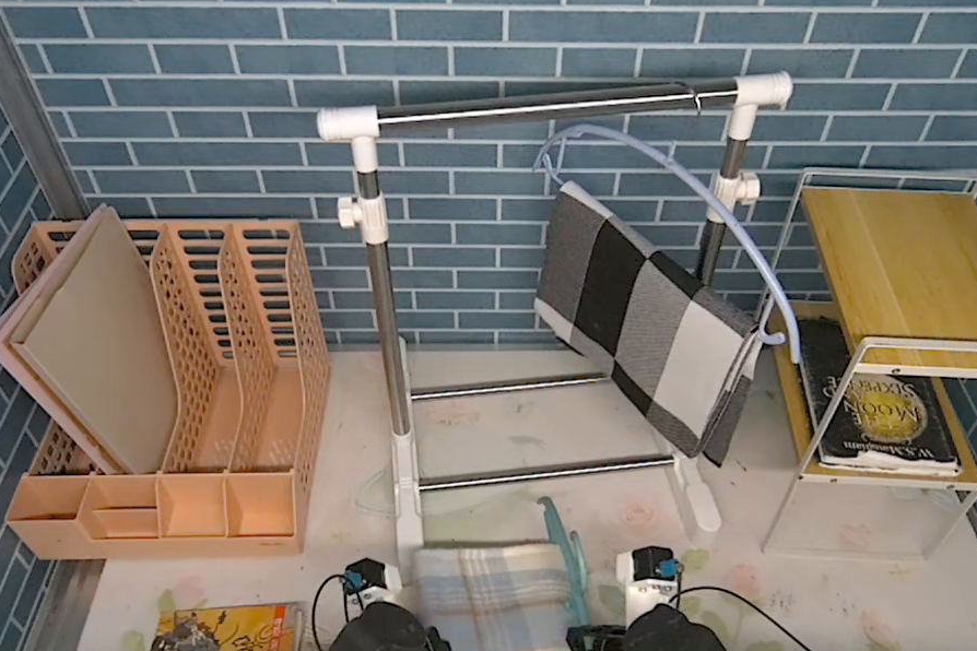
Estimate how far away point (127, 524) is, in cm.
98.1
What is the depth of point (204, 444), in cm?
112.1
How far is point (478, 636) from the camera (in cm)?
85.7
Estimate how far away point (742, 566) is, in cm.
100.1
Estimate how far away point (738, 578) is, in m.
0.997
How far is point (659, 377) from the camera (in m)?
0.957
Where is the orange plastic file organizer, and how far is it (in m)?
(245, 390), 1.042 m
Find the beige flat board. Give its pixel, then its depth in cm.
(99, 357), 103.6 cm
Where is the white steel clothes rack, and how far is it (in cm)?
(405, 478), 103.2 cm
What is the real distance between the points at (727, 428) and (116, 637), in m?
0.749
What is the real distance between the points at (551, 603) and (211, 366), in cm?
60.6
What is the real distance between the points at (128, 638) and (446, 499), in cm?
41.3
